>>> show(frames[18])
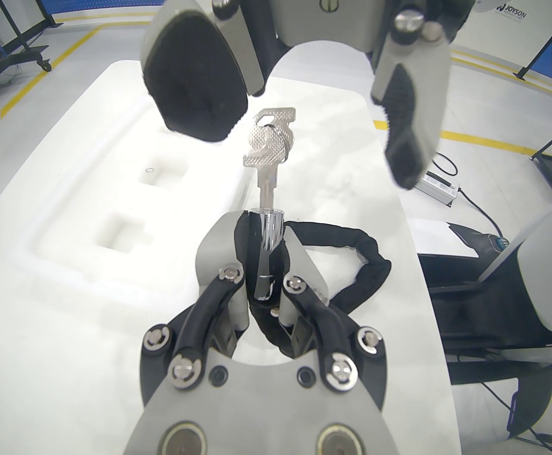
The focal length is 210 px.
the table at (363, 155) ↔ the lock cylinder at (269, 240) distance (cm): 35.2
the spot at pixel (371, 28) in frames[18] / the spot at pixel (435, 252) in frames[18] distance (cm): 65.3
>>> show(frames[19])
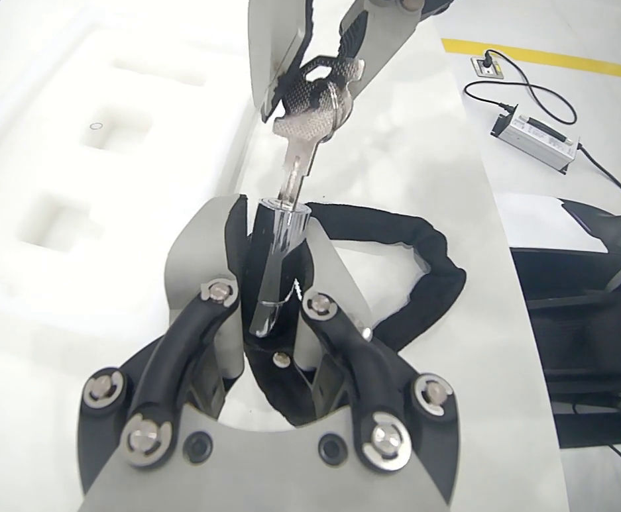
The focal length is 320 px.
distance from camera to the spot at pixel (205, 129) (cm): 25.5
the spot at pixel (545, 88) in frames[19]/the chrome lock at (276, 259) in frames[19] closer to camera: chrome lock at (276, 259) in frames[19]
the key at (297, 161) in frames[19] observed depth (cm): 10.8
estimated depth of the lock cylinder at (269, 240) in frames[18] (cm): 11.5
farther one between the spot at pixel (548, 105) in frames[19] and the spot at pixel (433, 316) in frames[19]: spot at pixel (548, 105) in frames[19]
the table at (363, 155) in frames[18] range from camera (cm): 37.8
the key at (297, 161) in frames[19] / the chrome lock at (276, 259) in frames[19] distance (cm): 3.5
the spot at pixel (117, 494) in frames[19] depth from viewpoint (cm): 5.1
